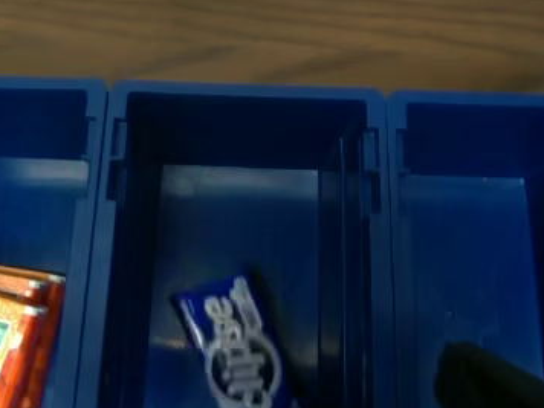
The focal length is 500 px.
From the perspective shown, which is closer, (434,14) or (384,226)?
(384,226)

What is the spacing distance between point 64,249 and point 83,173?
3.9 centimetres

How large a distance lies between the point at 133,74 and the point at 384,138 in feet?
0.489

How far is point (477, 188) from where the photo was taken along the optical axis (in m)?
0.258

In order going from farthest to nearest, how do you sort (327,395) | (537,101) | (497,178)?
(497,178), (327,395), (537,101)

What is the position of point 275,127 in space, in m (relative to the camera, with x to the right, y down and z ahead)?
(0.001, -0.031, 0.203)

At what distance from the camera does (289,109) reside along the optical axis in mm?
189

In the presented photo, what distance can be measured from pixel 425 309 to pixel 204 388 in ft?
0.356

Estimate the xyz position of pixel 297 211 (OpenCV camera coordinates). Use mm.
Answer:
(11, 4, 248)

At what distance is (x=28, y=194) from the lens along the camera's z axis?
23.5 centimetres

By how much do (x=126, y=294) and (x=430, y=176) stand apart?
159 mm

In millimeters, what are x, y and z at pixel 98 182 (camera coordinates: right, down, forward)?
(-59, -7, 165)

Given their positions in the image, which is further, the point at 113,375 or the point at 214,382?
the point at 214,382

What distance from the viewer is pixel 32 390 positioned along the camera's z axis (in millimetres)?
193

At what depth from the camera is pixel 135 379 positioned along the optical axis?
20.2 cm

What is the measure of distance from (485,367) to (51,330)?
0.552 ft

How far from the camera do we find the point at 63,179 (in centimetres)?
23.9

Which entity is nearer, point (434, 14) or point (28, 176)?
point (28, 176)

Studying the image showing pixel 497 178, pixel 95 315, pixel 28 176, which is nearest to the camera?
pixel 95 315

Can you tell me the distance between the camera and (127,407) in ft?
0.628

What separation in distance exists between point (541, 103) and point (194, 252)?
153 millimetres

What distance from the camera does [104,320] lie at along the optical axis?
15.4 cm

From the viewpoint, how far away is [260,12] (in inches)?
10.89
